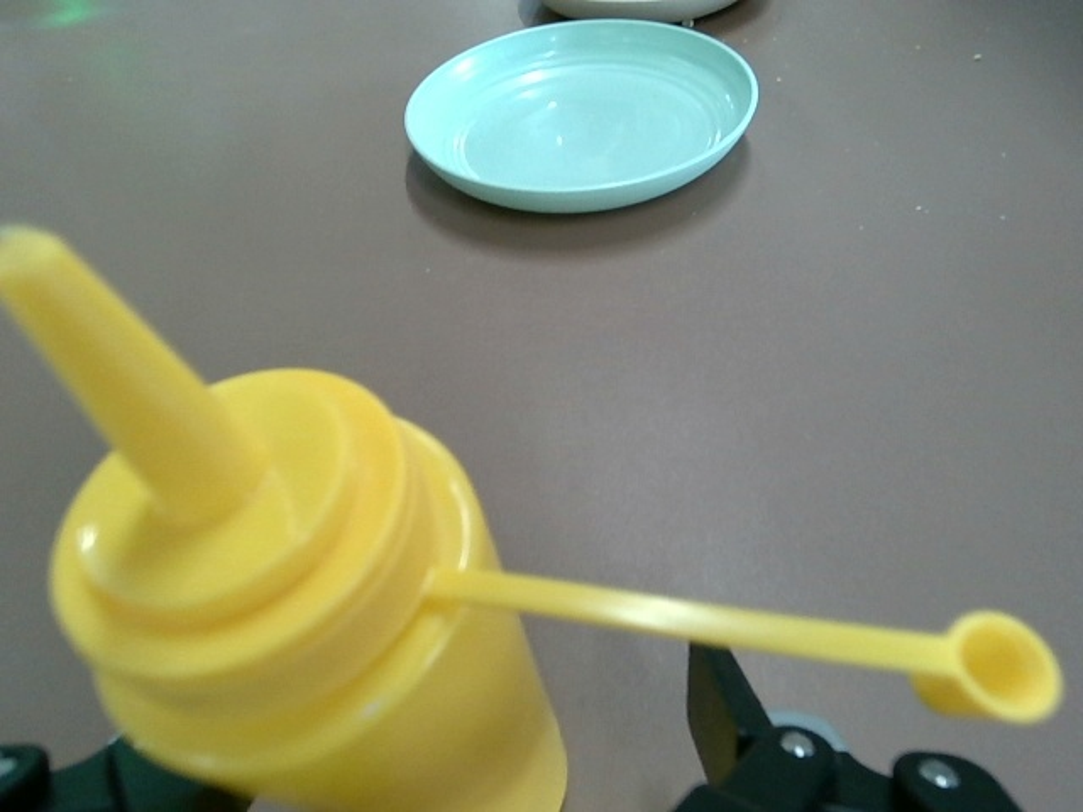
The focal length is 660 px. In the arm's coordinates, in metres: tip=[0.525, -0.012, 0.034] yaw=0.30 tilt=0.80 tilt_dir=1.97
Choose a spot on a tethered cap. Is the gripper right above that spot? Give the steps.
Tethered cap: pixel (1000, 663)
Where the gripper would land: (524, 693)
Offset right in the image ~ 0.069 m
Offset up in the image ~ -0.034 m, after correcting for the viewing angle (in raw pixels, the point is above the landing spot)
Image right, in the arm's axes = (cos(yaw), sin(yaw)) = (cos(0.30), sin(0.30)) = (0.955, 0.296)
Image up, in the arm's axes = (-sin(yaw), cos(yaw)) = (-0.296, 0.955)
Move = offset right * image right + offset up * image up = 0.069 * (0.955, 0.296) + (-0.034) * (-0.296, 0.955) = (0.076, -0.012) m
New position = tip + move = (0.525, -0.012) + (0.076, -0.012) = (0.601, -0.024) m
Distance to move = sqrt(0.076**2 + (-0.012)**2) = 0.077 m
Lined up (within 0.02 m)? 0.077 >= 0.02, so no
